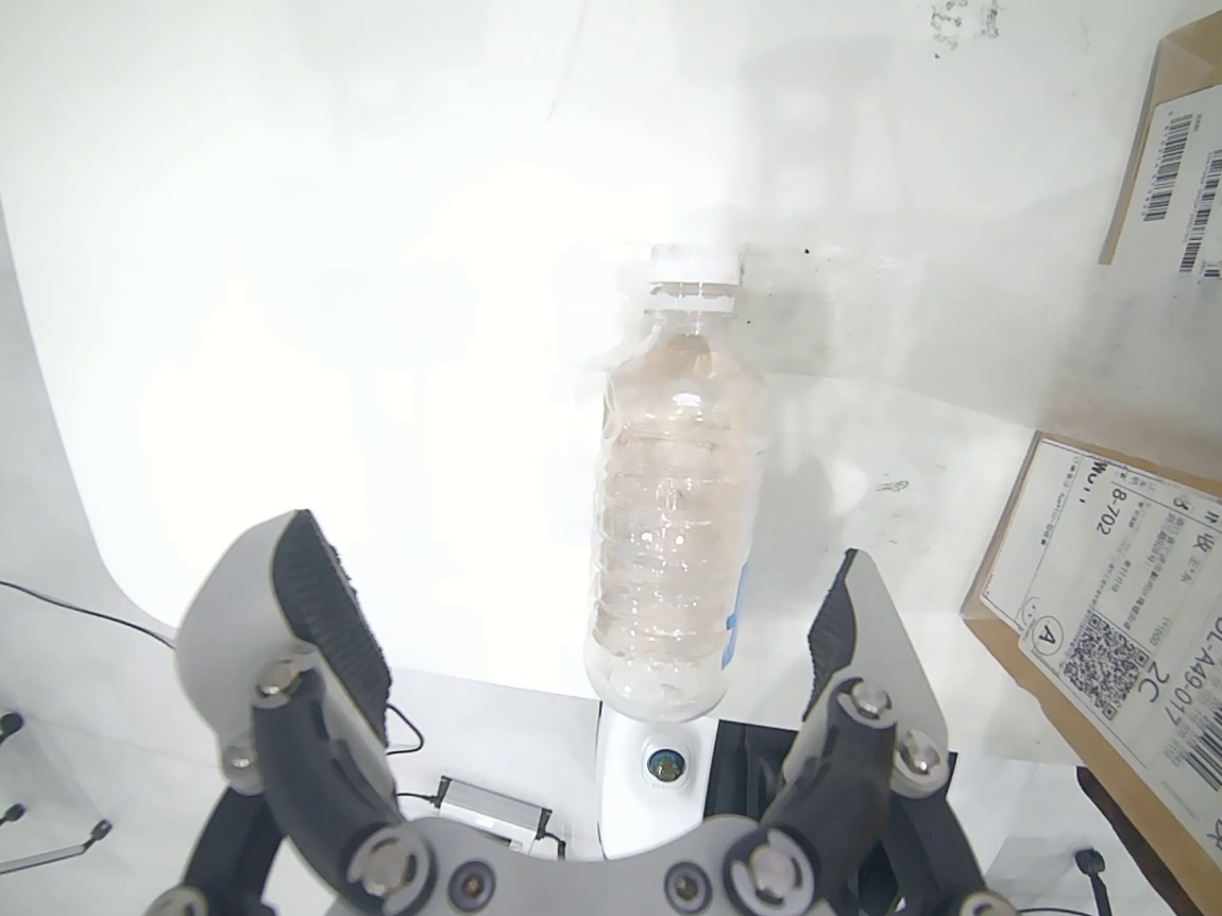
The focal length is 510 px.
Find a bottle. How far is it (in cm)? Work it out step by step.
Location: (684, 412)
Edge pixels: (656, 722), (703, 248)
Apparent size = sqrt((703 - 656)**2 + (722 - 248)**2) = 476 px
Actual size ~ 17.4 cm
Depth = focal length * actual size / apparent size = 510 * 17.4 / 476 = 18.6 cm
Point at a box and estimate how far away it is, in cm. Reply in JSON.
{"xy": [1129, 583], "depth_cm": 15.9}
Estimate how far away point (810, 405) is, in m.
0.210
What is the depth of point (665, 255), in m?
0.164
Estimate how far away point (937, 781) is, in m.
0.078
